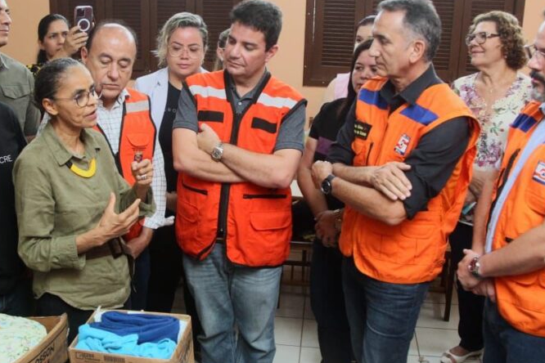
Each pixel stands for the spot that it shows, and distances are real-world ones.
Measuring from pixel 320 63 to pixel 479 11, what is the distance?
141 cm

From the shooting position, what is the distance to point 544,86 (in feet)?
5.78

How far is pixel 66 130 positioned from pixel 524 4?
4.33 meters

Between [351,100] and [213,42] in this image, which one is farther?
[213,42]

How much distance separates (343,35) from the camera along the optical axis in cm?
504

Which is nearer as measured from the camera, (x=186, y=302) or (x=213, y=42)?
(x=186, y=302)

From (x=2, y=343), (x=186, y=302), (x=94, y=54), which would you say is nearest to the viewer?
(x=2, y=343)

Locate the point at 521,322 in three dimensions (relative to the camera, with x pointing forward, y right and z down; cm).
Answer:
(177, 74, 42)

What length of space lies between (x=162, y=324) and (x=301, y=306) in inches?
86.8

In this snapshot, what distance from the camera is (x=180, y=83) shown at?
2.83 meters

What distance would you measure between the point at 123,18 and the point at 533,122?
159 inches

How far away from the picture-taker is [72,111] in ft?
6.11

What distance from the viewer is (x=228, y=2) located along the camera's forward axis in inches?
197

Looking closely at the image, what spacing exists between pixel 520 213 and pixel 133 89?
1.66 meters

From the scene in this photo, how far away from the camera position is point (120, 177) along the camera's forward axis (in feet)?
6.84

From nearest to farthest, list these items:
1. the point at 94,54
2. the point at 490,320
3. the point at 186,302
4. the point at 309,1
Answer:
the point at 490,320
the point at 94,54
the point at 186,302
the point at 309,1

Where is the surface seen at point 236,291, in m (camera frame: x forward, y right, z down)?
(2.28, -0.15, 0.44)

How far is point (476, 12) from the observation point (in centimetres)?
501

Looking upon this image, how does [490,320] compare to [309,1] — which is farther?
[309,1]

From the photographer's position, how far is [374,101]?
6.71ft

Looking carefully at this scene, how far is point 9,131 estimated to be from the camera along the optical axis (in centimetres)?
203

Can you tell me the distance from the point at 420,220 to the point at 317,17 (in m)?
3.43

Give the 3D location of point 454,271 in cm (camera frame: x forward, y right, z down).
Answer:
(350, 108, 53)
